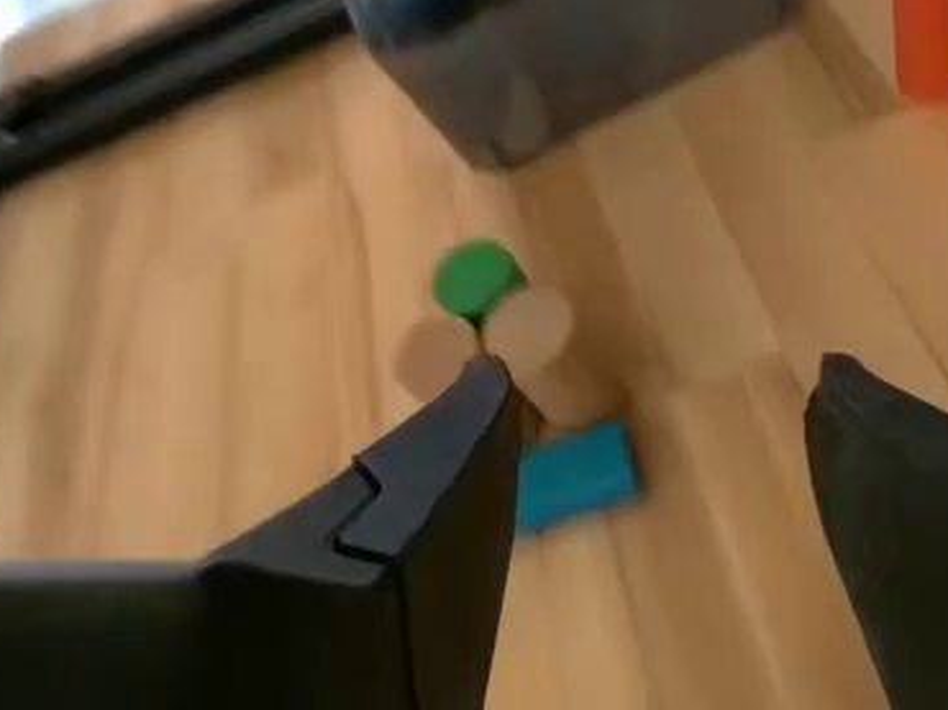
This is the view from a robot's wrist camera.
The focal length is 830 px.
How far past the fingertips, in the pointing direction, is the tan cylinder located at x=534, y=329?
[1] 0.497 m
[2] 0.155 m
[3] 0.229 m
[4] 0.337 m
2
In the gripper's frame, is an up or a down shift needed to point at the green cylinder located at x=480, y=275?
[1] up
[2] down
2
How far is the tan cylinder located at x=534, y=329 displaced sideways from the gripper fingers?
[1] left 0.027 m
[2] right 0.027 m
1
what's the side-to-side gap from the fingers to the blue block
left 0.013 m
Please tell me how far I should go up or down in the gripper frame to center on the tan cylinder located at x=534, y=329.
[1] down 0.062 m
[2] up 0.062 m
1
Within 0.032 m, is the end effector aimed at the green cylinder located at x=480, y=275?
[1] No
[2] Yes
1
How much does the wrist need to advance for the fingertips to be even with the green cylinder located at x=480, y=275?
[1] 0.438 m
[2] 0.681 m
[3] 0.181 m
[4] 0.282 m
3
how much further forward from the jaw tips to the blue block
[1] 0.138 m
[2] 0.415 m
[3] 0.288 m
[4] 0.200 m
1
